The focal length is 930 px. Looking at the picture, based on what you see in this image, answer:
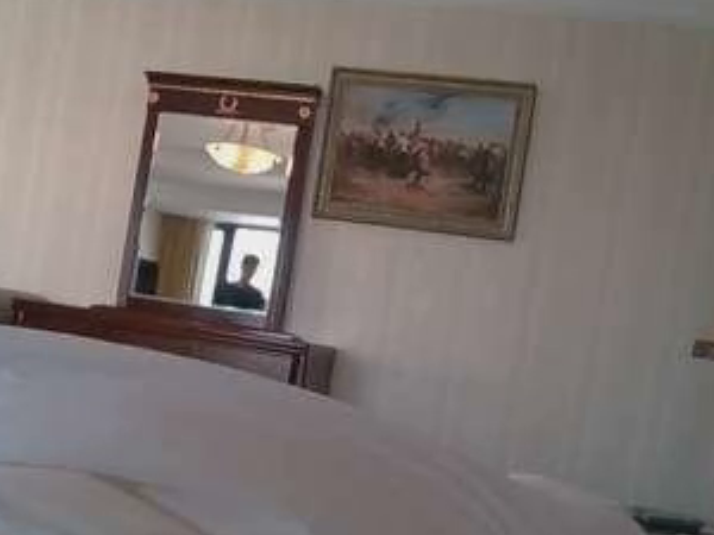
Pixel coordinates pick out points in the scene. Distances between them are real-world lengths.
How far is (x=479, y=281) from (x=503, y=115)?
2.115 feet

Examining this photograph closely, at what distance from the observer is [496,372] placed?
11.812 feet

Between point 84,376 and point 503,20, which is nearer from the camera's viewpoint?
point 84,376

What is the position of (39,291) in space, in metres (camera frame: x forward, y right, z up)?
(3.960, -1.369, -0.103)

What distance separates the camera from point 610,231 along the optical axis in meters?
3.59

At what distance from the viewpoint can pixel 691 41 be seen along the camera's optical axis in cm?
361.9

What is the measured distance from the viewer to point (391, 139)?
375.9 cm

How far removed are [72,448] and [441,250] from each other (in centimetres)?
316.2

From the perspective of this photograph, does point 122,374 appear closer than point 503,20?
Yes

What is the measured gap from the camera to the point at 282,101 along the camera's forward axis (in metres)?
3.80

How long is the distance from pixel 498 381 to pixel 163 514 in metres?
3.10

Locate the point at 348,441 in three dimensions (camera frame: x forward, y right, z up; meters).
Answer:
(0.736, -0.007, -0.139)

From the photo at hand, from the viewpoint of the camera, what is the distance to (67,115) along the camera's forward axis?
4.03 metres

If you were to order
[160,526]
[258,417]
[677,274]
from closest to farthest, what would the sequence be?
[160,526] → [258,417] → [677,274]

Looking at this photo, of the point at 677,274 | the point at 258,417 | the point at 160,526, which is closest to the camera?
the point at 160,526

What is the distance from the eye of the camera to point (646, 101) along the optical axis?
142.68 inches

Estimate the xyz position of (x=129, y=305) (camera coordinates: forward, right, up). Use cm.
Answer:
(384.3, -94.6, -16.1)

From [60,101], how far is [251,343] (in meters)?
1.54

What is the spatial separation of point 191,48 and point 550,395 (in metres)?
2.04

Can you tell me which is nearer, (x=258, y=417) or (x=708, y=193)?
(x=258, y=417)

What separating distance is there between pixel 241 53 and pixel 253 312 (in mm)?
1073

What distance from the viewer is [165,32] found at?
399.4 cm

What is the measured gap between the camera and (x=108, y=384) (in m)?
0.63
